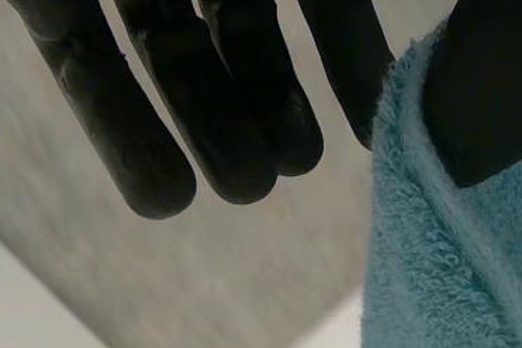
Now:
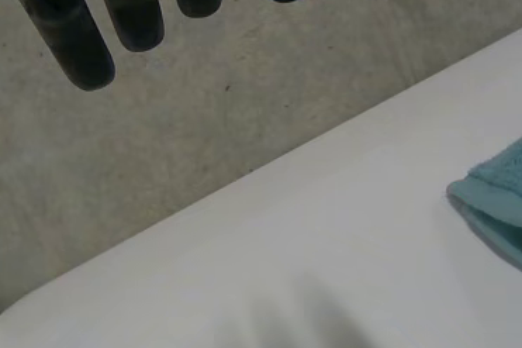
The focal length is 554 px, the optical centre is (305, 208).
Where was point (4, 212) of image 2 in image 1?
[189, 340]
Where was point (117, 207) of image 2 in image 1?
[284, 314]
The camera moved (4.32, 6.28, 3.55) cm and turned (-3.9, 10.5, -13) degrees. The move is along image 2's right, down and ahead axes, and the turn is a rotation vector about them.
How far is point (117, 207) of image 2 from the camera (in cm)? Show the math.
In image 1: (284, 314)
Lens distortion: small
Corrected for the turn = (284, 314) rotated by (3.9, -10.5, 13) degrees = (162, 259)
Parallax in y = 259 - 207 = 52 px
Pixels from centre = 259 - 208 = 51 px
Depth = (focal length * move down - pixels from centre * move ahead) / parallax = (554 * 6.28 - 51 * 3.55) / 52 = (3479.12 - 181.05) / 52 = 3298.07 / 52 = 63.4 cm
